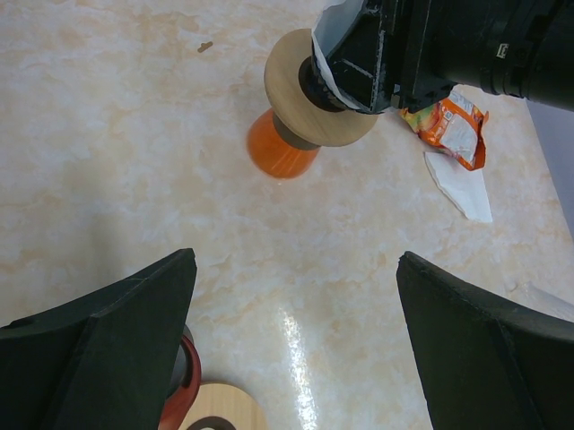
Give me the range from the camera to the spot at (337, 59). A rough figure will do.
26 cm
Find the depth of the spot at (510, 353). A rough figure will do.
7 cm
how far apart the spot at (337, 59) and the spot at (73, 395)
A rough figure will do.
25 cm
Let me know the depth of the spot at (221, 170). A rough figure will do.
42 cm
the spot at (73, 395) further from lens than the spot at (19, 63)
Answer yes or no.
No
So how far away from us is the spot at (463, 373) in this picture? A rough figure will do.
9 cm
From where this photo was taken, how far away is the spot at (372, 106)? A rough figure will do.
24 cm
